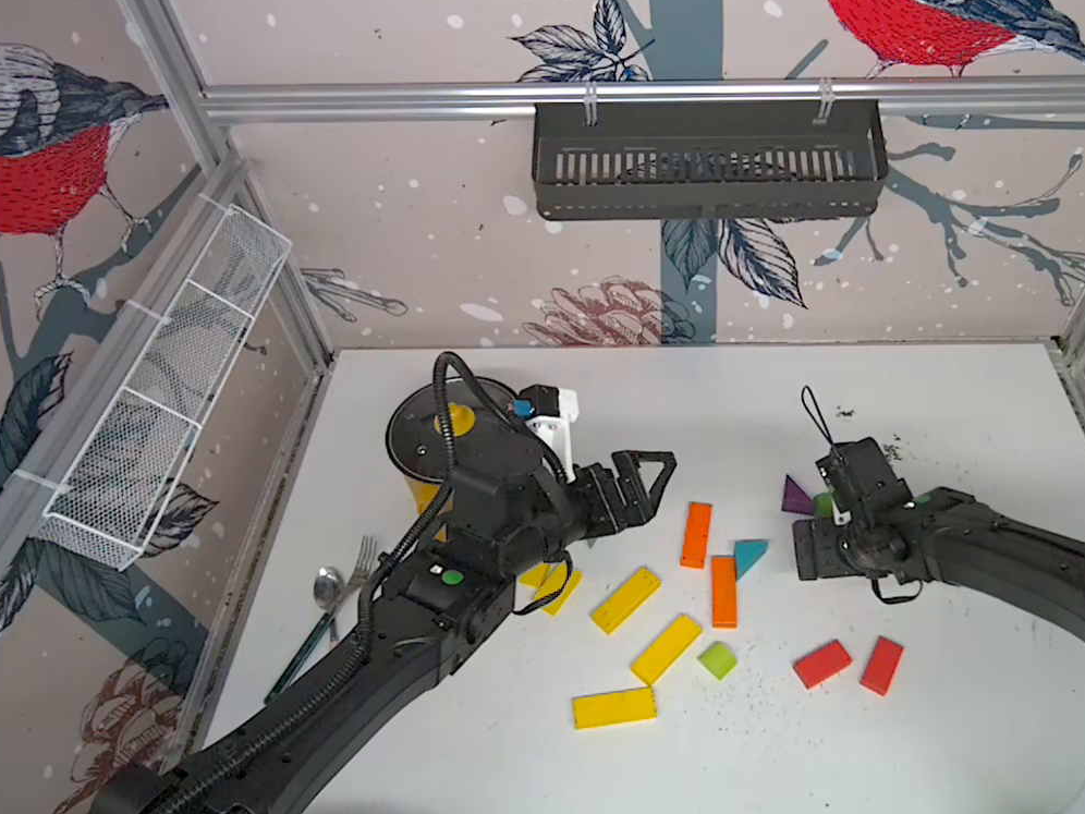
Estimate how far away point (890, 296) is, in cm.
121.3
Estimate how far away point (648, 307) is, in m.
1.23
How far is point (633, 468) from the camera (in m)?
0.69
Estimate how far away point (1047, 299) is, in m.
1.21
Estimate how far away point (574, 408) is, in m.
0.73
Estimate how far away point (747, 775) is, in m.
0.84
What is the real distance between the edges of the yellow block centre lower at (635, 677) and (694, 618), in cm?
9.6
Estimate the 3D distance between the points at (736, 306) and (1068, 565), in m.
0.74
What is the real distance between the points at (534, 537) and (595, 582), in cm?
33.4
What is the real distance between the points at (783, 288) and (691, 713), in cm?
63.8
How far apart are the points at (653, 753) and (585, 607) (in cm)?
18.5
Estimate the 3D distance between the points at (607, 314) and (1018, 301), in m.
0.63
